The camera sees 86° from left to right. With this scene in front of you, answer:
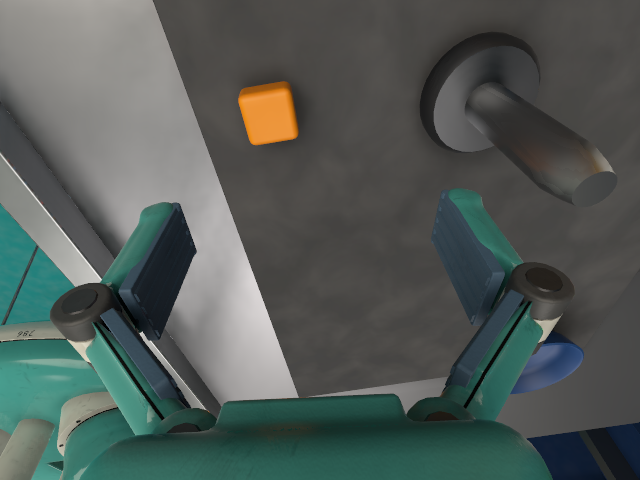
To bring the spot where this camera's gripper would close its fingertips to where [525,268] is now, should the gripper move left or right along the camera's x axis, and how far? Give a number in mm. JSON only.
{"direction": "right", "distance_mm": 59}

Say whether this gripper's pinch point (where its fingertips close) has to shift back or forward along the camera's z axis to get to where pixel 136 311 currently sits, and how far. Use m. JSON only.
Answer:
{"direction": "back", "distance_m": 0.036}

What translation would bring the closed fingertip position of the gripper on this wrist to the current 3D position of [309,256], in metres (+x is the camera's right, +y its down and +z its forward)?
(-0.006, 0.022, 0.155)

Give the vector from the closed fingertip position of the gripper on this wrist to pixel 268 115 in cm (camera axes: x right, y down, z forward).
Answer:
(-2.6, -6.2, 5.7)

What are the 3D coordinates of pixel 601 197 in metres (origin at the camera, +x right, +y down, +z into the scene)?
(0.108, -0.016, 0.133)

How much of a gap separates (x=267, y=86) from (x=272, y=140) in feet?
0.095

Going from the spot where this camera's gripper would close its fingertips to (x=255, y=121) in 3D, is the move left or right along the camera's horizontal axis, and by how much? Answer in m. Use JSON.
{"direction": "left", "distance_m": 0.033}

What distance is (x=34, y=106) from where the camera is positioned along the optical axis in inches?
7.96

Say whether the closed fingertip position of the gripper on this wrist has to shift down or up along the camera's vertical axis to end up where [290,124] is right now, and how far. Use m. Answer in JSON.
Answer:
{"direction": "up", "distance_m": 0.058}

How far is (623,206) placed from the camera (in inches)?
11.23

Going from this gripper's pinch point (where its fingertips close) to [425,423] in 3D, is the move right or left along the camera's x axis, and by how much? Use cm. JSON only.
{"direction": "right", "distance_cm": 2.0}

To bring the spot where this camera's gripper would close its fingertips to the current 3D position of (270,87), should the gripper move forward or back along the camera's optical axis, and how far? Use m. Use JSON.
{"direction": "forward", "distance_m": 0.054}

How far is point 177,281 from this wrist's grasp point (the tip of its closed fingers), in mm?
54

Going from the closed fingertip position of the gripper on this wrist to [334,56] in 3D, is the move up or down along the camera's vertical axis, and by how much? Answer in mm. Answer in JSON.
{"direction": "up", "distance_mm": 95}

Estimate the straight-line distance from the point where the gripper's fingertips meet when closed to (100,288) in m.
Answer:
0.074

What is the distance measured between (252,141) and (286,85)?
3.7 cm

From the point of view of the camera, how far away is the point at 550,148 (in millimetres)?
139

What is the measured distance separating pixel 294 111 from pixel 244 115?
0.092ft

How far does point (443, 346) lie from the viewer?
0.404 metres

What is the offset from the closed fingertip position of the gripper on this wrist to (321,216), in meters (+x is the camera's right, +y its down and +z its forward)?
(0.004, -0.010, 0.129)
